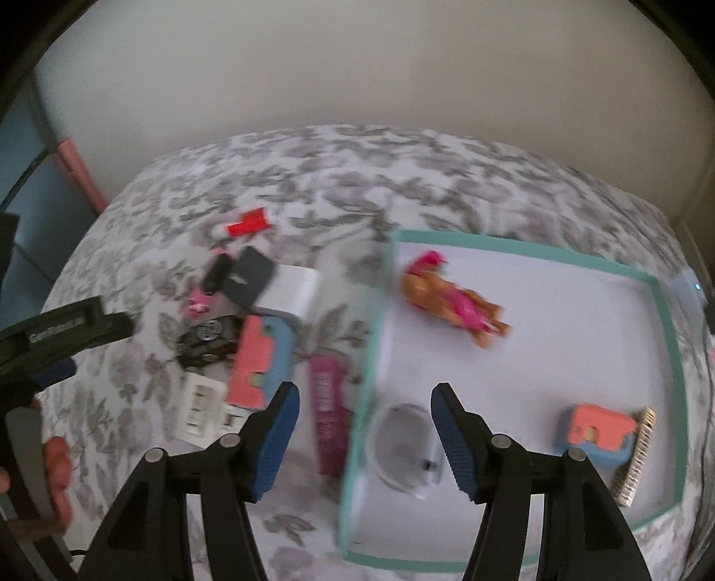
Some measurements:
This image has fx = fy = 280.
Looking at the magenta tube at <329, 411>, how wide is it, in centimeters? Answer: approximately 2.1 centimeters
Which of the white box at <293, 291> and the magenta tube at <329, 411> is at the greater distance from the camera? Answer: the white box
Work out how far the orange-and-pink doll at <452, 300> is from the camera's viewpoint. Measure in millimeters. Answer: approximately 163 millimeters
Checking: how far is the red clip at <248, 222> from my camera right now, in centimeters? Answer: approximately 26.2 centimeters
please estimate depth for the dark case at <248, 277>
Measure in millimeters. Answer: approximately 190 millimeters
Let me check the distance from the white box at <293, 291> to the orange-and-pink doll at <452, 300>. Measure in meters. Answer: approximately 0.111 meters
